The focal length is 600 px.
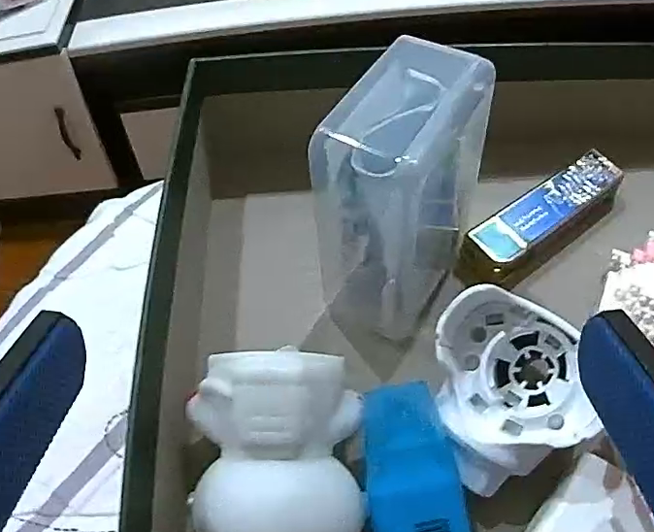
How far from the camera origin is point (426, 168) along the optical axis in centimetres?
14.5

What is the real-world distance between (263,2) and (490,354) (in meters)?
0.856

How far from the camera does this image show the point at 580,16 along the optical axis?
0.919 m

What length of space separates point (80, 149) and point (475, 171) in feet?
3.171

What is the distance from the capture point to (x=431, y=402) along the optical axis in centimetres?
16.5

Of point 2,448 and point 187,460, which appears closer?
point 2,448

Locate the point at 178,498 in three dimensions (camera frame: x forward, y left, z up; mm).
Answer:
(170, 44, -73)

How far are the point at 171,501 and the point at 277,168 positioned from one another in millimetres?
147

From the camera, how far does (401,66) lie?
0.166 metres

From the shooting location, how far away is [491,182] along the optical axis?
0.834 ft

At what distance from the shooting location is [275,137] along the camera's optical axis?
0.247 m

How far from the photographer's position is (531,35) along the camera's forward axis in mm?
941

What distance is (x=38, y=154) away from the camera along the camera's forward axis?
0.999 m

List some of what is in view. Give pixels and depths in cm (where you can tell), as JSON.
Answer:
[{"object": "tipped white fan housing", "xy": [511, 379], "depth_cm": 16.6}, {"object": "blue tin", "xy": [545, 218], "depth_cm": 22.3}, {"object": "white figurine", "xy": [278, 466], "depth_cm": 15.1}, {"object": "clear plastic box", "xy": [400, 184]}]

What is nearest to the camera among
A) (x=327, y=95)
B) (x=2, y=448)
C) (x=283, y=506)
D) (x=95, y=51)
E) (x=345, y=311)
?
(x=2, y=448)

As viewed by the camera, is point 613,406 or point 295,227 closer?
point 613,406

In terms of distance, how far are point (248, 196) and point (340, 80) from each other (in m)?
0.064

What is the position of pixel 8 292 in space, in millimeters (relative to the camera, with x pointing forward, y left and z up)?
(1069, 626, -78)
